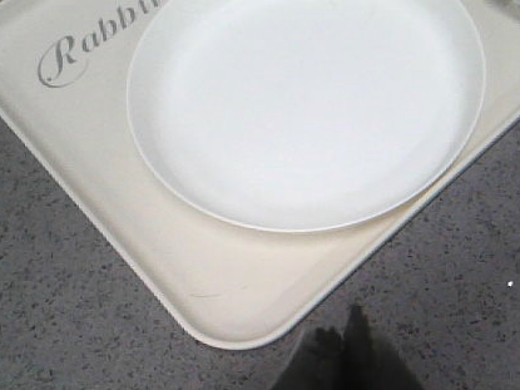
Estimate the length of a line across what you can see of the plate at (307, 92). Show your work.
Actual size ≈ 18.3 cm
Edge pixels: (128, 95), (483, 95)
Size in pixels = 483 - 128 = 355 px
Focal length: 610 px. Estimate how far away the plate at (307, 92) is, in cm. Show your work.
Depth = focal length * actual size / size in pixels = 610 * 18.3 / 355 = 31.4 cm
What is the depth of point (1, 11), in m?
0.366
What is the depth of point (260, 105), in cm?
33.3
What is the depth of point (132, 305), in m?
0.293
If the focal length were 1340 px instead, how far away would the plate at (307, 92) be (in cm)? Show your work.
Depth = focal length * actual size / size in pixels = 1340 * 18.3 / 355 = 69.1 cm
